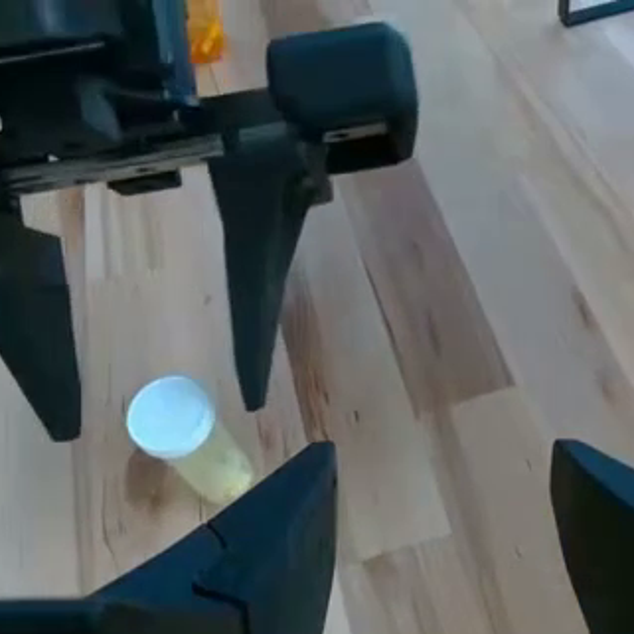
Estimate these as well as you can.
The gripper needs to line up with the yellowish bottle seen at <176, 431>; what side-to-side move does that take? Left: 7.6 centimetres.
What forward distance along the approach axis separates the fingertips from the yellowish bottle seen at <176, 431>? Around 7.9 centimetres.
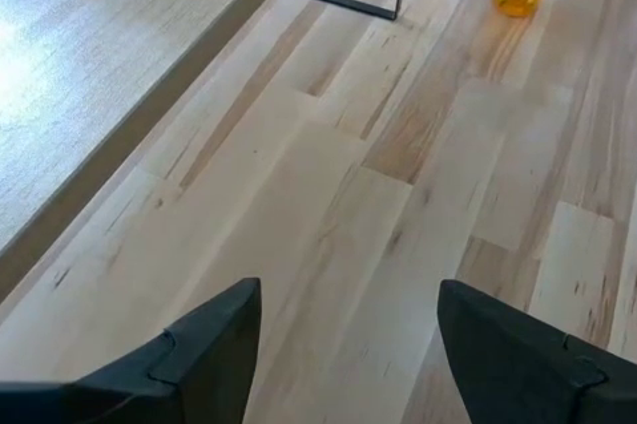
The gripper needs to line up with the bottle seen at <516, 7>; what side-to-side move does that take? Right: 15.7 centimetres.
What forward distance along the approach axis separates the fingertips from the bottle seen at <516, 7>? Around 31.1 centimetres.
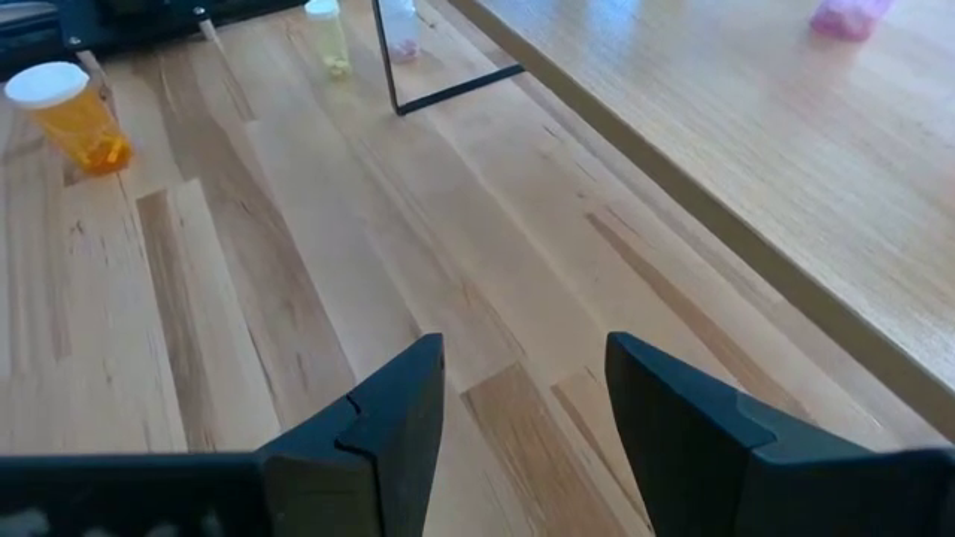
The gripper needs to line up with the orange white-capped bottle seen at <51, 90>; what side-to-side move does that take? Left: 29.7 centimetres.
What forward distance along the approach axis separates the fingertips from the yellowish bottle seen at <333, 60>? Around 36.4 centimetres.
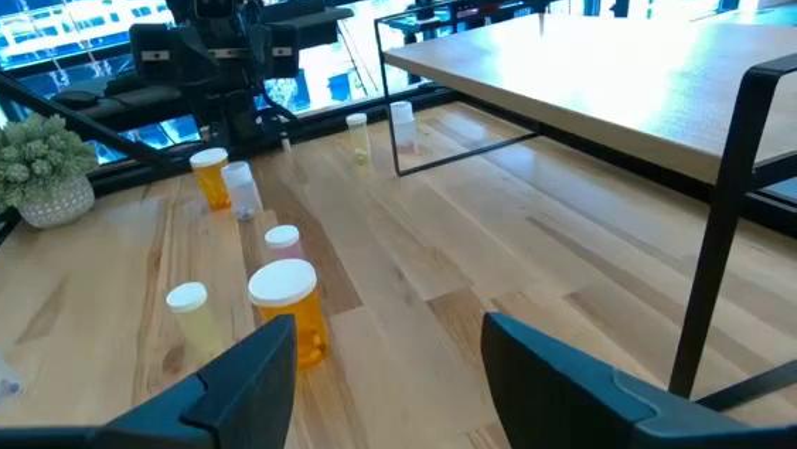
The gripper needs to line up with the pale yellow bottle seen at <188, 296>; what side-to-side move does that take? Left: 12.1 centimetres.
What forward distance along the approach axis separates the fingertips from the white cap seen at <282, 282>? Around 17.5 centimetres.
